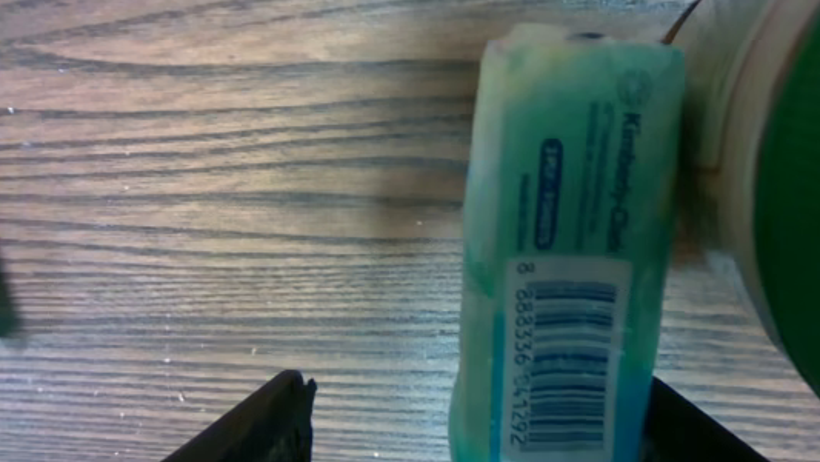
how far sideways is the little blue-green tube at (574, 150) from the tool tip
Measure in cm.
1 cm right

